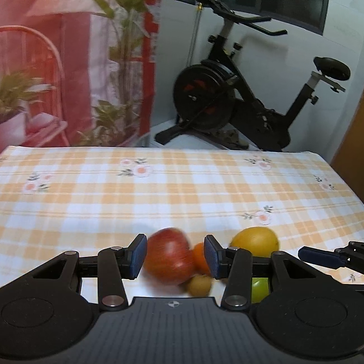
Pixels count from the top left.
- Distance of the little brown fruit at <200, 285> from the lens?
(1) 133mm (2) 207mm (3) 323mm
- (2) 207mm
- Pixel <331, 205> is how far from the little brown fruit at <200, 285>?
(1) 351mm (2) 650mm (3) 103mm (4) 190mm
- (1) 351mm
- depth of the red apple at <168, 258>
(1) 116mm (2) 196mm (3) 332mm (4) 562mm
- (2) 196mm
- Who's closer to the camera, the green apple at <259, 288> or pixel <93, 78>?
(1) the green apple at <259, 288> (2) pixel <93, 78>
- (1) the green apple at <259, 288>
